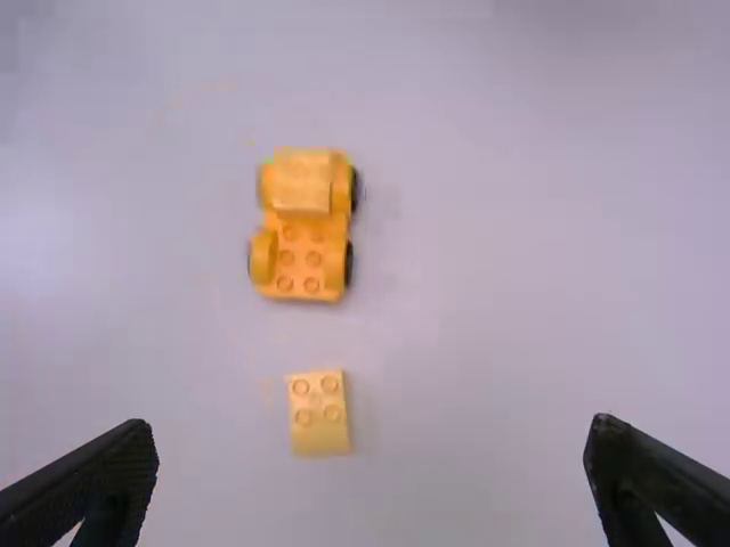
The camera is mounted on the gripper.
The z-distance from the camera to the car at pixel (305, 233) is 11 inches.
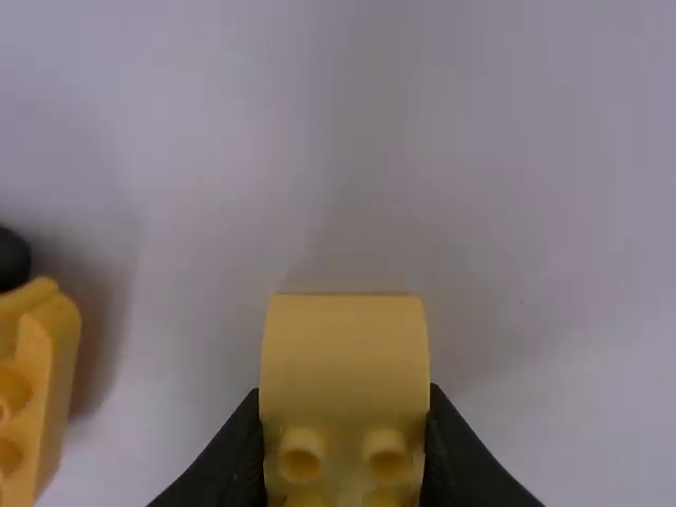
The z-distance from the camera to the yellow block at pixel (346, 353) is 3 inches.
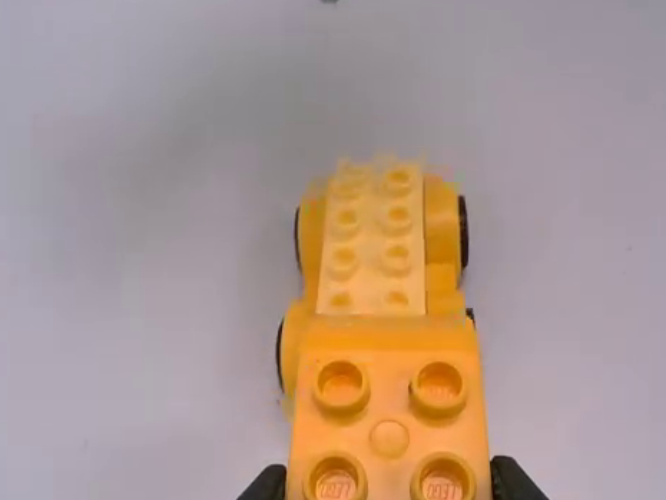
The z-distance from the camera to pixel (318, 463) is 3 inches.
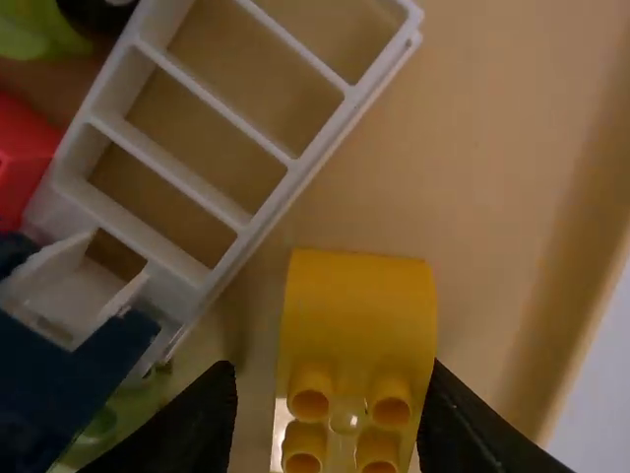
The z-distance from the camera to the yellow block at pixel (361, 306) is 3 inches.
